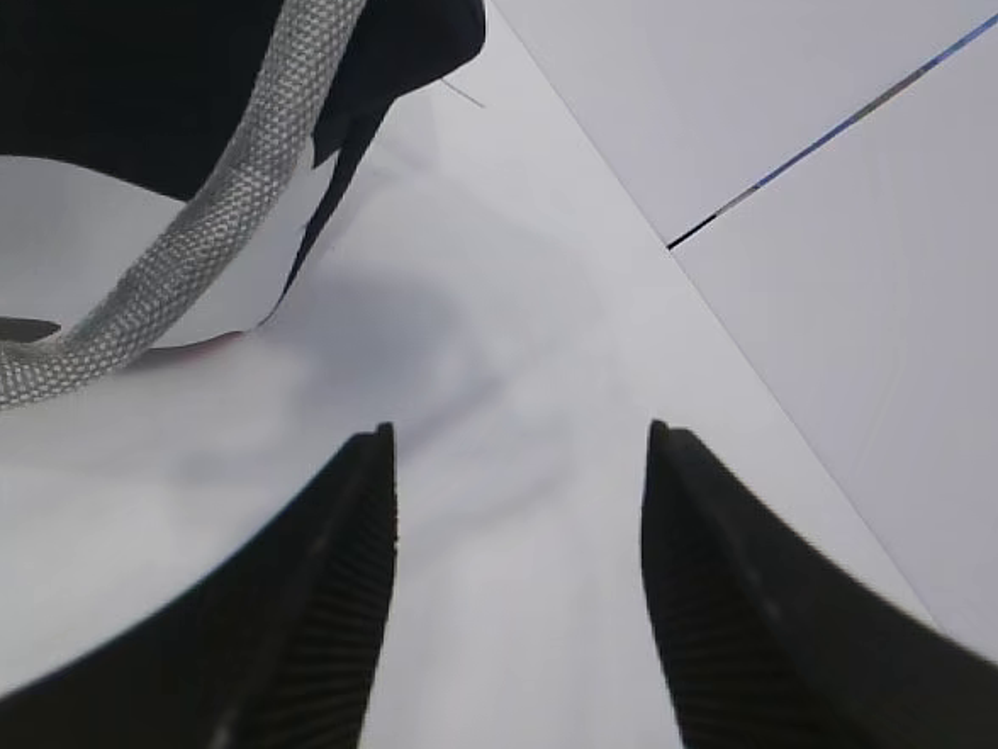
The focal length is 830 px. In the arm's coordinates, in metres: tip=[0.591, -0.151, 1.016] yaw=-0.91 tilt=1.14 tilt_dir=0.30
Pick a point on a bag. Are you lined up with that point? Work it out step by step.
Bag: pixel (150, 36)
Spot straight below the gripper: (81, 702)
Gap right in the image ≈ -0.059 m, ignoring height (the point only appears right of the landing spot because of the viewpoint)
Gap up in the image ≈ 0.108 m
Image right, in the arm's axes = (cos(yaw), sin(yaw)) = (cos(-0.91), sin(-0.91)) = (0.614, -0.790)
Image up, in the arm's axes = (-sin(yaw), cos(yaw)) = (0.790, 0.614)
Move = gap right * image right + gap up * image up = -0.059 * (0.614, -0.790) + 0.108 * (0.790, 0.614) = (0.049, 0.113) m
Target = tip + move = (0.591, -0.151) + (0.049, 0.113) = (0.640, -0.038) m
Length of the move = sqrt(0.049^2 + 0.113^2) = 0.123 m
Lined up (within 0.02 m)? 0.123 >= 0.02, so no
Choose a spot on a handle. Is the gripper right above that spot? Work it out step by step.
Handle: pixel (235, 189)
Spot straight below the gripper: (81, 702)
Gap right in the image ≈ -0.032 m, ignoring height (the point only appears right of the landing spot because of the viewpoint)
Gap up in the image ≈ 0.082 m
Image right, in the arm's axes = (cos(yaw), sin(yaw)) = (cos(-0.91), sin(-0.91)) = (0.614, -0.790)
Image up, in the arm's axes = (-sin(yaw), cos(yaw)) = (0.790, 0.614)
Move = gap right * image right + gap up * image up = -0.032 * (0.614, -0.790) + 0.082 * (0.790, 0.614) = (0.045, 0.076) m
Target = tip + move = (0.591, -0.151) + (0.045, 0.076) = (0.636, -0.075) m
Length of the move = sqrt(0.045^2 + 0.076^2) = 0.088 m
Lined up (within 0.02 m)? 0.088 >= 0.02, so no
